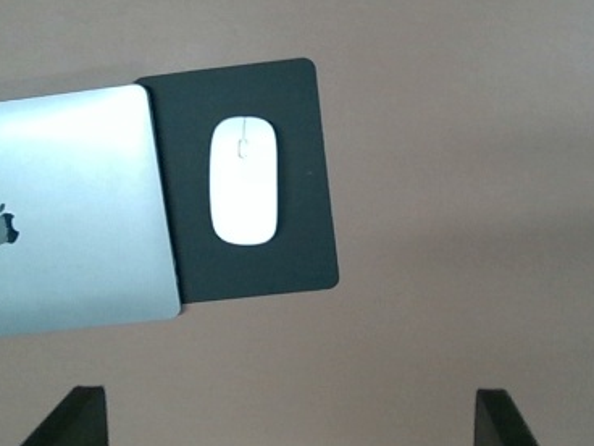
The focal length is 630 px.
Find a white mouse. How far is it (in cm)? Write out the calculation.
Pixel: (241, 180)
Edge pixels: (243, 117), (243, 244)
Span in the image = 244 - 117 = 127 px
Actual span ~ 11.2 cm
Depth = focal length * actual span / span in the image = 630 * 11.2 / 127 = 55.6 cm
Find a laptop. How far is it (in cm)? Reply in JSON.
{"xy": [2, 217], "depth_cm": 55.8}
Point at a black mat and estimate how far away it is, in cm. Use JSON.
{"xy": [292, 252], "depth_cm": 56.9}
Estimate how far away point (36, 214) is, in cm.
55.6
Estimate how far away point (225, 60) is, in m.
0.548
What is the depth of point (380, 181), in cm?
55.9
